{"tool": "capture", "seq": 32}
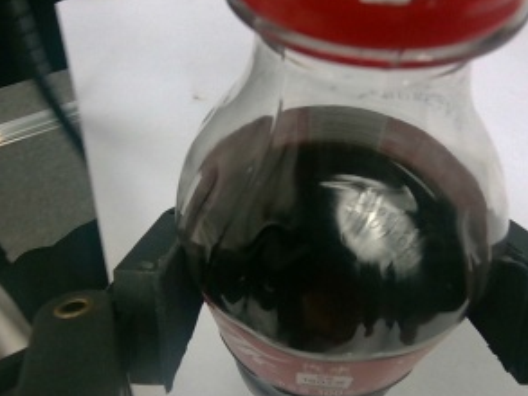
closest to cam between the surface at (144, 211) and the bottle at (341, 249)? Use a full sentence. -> Measured from the camera, the closer of the surface at (144, 211) and the bottle at (341, 249) is the bottle at (341, 249).
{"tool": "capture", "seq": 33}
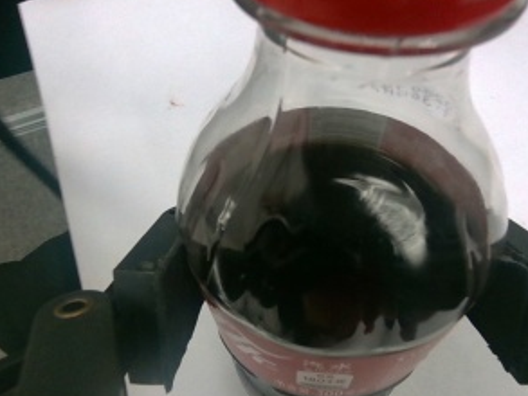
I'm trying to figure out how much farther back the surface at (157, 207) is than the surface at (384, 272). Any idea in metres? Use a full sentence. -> Measured from the camera, the surface at (157, 207) sits behind the surface at (384, 272) by 0.161 m.
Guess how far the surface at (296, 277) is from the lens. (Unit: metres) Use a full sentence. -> The surface at (296, 277) lies at roughly 0.067 m from the camera.
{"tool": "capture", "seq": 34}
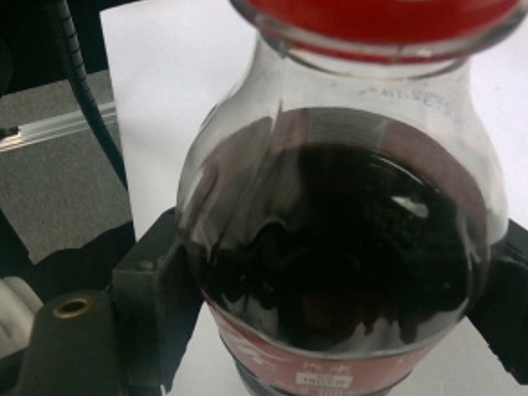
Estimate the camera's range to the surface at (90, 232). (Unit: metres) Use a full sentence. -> The estimated depth of the surface at (90, 232) from the camera is 0.887 m.
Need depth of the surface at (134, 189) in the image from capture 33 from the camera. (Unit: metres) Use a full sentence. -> The distance between the lens and the surface at (134, 189) in the image from capture 33 is 0.234 m.
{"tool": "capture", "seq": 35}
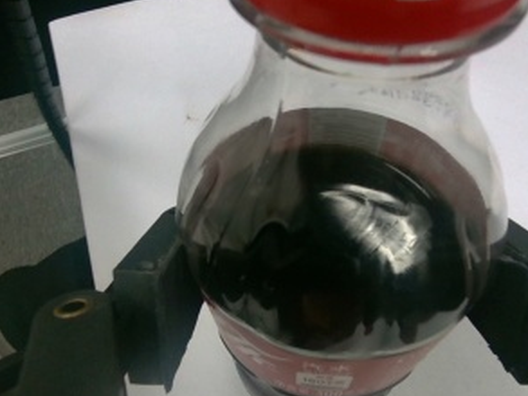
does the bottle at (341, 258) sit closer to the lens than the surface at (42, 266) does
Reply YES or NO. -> YES.
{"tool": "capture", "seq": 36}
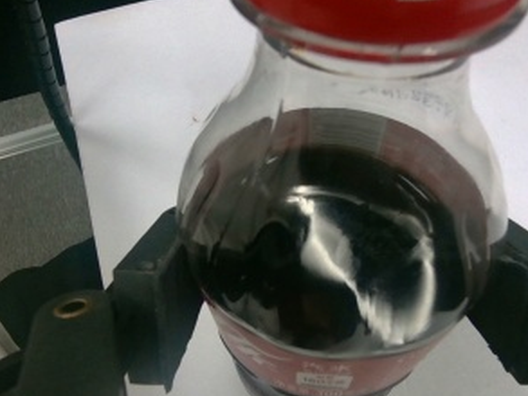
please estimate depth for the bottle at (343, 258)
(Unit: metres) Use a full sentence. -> The distance from the camera to the bottle at (343, 258) is 0.064 m.
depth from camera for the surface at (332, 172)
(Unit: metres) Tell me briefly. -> The depth of the surface at (332, 172) is 0.065 m.
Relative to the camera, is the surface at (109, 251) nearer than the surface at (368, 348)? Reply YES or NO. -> NO.
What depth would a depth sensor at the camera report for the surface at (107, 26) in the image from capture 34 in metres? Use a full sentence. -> The surface at (107, 26) in the image from capture 34 appears at a camera distance of 0.367 m.
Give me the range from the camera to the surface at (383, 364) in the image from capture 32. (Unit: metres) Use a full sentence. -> Seen from the camera, the surface at (383, 364) in the image from capture 32 lies at a depth of 0.071 m.
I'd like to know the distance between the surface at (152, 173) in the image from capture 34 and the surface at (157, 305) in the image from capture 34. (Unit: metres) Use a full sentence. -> The distance from the surface at (152, 173) in the image from capture 34 to the surface at (157, 305) in the image from capture 34 is 0.195 m.
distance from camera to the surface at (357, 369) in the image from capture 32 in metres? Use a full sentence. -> Along the camera's viewing axis, the surface at (357, 369) in the image from capture 32 is 0.071 m out.
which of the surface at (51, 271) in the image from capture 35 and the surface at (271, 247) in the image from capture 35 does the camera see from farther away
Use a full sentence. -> Looking at the surface at (51, 271) in the image from capture 35 and the surface at (271, 247) in the image from capture 35, the one further back is the surface at (51, 271) in the image from capture 35.
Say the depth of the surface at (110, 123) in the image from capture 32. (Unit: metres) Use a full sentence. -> Along the camera's viewing axis, the surface at (110, 123) in the image from capture 32 is 0.281 m out.
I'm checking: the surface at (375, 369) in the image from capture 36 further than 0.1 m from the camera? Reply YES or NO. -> NO.
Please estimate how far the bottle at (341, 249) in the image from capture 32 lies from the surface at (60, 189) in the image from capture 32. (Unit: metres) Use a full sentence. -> Measured point to point, the bottle at (341, 249) in the image from capture 32 and the surface at (60, 189) in the image from capture 32 are 1.015 m apart.
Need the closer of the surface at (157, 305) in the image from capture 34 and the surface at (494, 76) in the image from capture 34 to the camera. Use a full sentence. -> Weighing the surface at (157, 305) in the image from capture 34 against the surface at (494, 76) in the image from capture 34 for camera distance, the nearer is the surface at (157, 305) in the image from capture 34.
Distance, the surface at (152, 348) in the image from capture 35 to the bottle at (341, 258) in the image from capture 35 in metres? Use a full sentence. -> As the crow flies, the surface at (152, 348) in the image from capture 35 to the bottle at (341, 258) in the image from capture 35 is 0.040 m.
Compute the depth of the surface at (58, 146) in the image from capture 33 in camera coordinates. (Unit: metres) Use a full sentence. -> From the lens, the surface at (58, 146) in the image from capture 33 is about 0.260 m away.
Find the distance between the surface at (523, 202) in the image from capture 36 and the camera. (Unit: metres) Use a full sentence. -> The distance between the camera and the surface at (523, 202) in the image from capture 36 comes out to 0.219 m.
